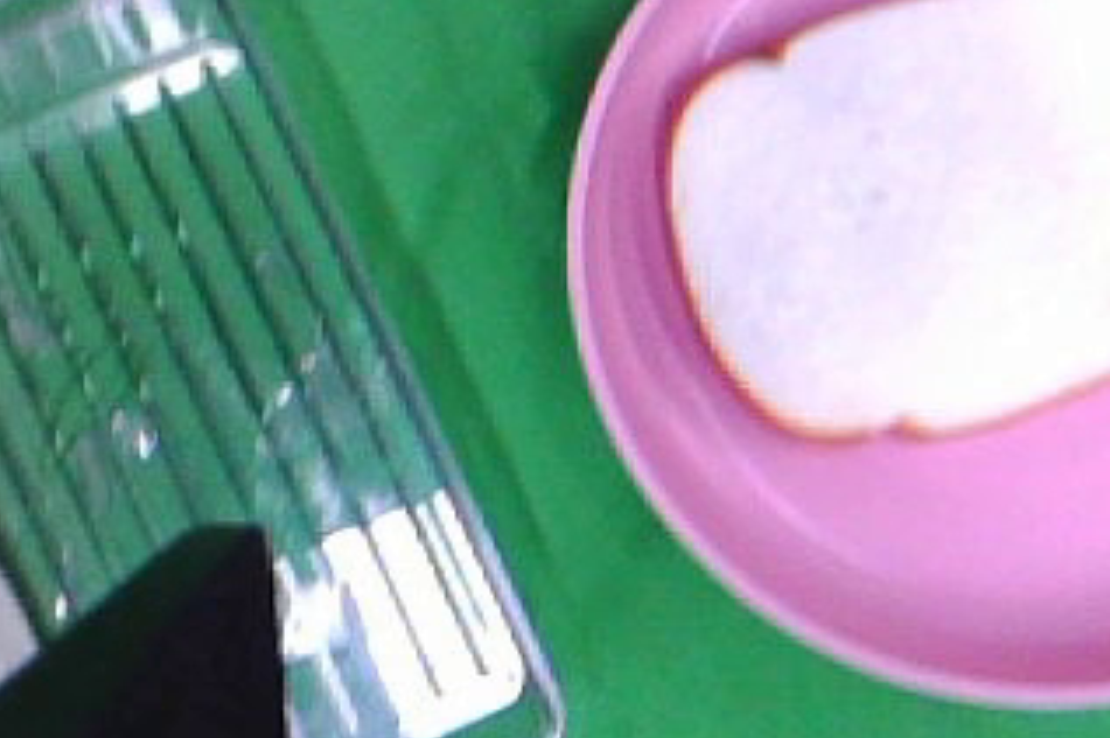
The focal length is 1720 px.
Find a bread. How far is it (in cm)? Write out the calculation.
Location: (968, 208)
Edges: (898, 0), (1017, 413)
Apparent size = √((1017 − 898)² + (413 − 0)²) = 430 px
True size ≈ 9.8 cm
Depth = focal length × true size ÷ apparent size = 1720 × 9.8 ÷ 430 = 39.2 cm
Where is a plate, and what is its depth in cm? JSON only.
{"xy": [982, 568], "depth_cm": 40.0}
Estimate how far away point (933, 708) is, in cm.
40.5
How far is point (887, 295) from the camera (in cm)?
38.9
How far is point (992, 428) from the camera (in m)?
0.407
